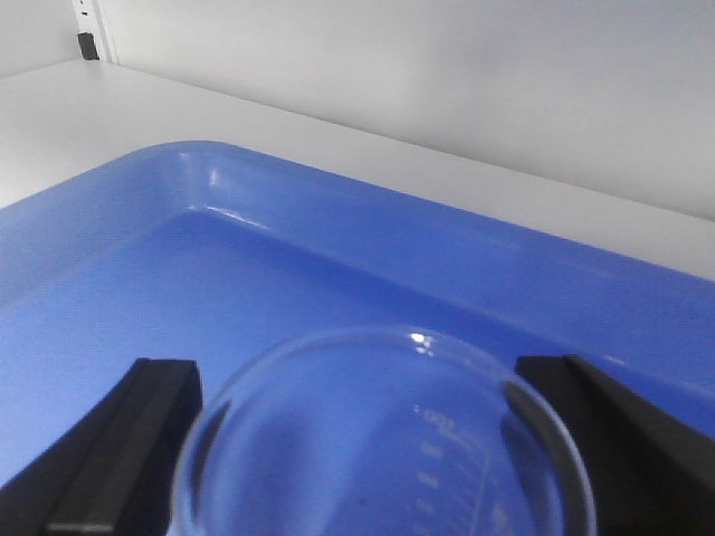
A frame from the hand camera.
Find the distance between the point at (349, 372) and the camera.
About 11.8 centimetres.

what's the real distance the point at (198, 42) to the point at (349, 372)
About 41.6 centimetres.

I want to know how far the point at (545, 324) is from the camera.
About 21.5 centimetres.

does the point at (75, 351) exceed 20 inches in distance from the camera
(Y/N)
N.

